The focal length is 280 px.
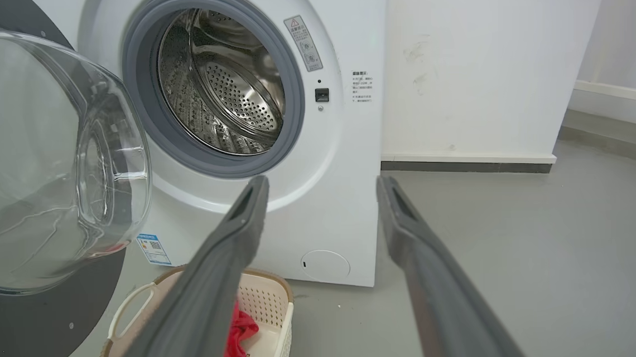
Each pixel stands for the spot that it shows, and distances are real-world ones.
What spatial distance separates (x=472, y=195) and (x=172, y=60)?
3.365 ft

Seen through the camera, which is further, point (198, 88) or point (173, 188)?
point (198, 88)

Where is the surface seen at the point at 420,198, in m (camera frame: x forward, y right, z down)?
(0.972, 0.358, 0.068)

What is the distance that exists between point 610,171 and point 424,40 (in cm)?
89.1

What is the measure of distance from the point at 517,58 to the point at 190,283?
1.103 meters

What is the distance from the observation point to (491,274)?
69.5cm

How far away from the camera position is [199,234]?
652mm

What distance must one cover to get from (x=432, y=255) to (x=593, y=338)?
763 millimetres

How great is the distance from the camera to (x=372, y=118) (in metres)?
0.431

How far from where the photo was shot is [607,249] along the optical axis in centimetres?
72.0

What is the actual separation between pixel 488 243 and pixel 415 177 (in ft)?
1.227

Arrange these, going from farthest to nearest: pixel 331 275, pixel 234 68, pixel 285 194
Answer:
pixel 234 68 > pixel 331 275 > pixel 285 194

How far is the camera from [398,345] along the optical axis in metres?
0.574

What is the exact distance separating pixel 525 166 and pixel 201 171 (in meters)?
1.127

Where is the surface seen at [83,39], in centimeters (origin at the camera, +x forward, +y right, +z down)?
(45.3, -40.7, -24.1)

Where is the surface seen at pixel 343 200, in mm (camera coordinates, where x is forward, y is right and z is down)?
(529, 48, 40)

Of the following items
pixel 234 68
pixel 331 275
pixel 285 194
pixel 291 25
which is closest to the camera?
pixel 291 25

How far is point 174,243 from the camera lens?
68.8cm

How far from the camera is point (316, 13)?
37.2 centimetres

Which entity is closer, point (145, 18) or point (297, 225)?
point (145, 18)

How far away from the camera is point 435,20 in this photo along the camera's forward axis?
825 mm

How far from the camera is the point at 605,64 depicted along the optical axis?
1.209 m

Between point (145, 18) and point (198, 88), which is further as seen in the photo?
point (198, 88)
